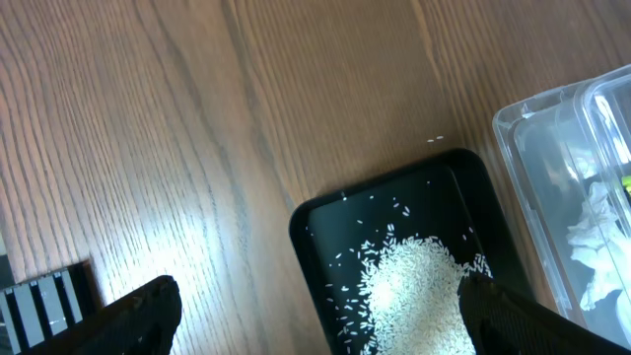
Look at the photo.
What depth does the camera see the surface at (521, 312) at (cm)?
Around 6.9 centimeters.

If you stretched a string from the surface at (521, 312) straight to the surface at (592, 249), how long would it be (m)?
Around 0.317 meters.

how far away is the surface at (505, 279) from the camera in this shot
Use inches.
Around 12.2 inches.

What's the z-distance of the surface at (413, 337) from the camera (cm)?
Around 31.0 centimeters.

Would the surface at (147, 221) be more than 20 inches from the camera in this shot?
Nope.

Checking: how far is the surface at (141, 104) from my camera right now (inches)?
Around 12.4 inches.

